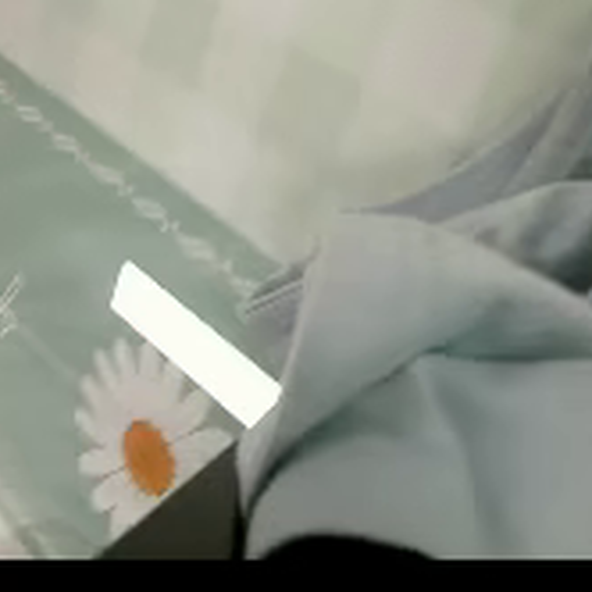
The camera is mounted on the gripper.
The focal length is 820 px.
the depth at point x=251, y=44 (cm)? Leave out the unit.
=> 31.9
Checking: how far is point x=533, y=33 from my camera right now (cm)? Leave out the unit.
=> 24.7
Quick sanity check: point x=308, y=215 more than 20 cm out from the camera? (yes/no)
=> Yes.
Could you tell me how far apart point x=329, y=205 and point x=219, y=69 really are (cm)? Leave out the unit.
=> 7.7
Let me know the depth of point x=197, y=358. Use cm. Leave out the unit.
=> 36.8
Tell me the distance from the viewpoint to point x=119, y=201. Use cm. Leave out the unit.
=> 38.8
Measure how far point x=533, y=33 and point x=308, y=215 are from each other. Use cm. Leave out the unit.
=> 10.4
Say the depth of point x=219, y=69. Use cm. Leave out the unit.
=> 33.2
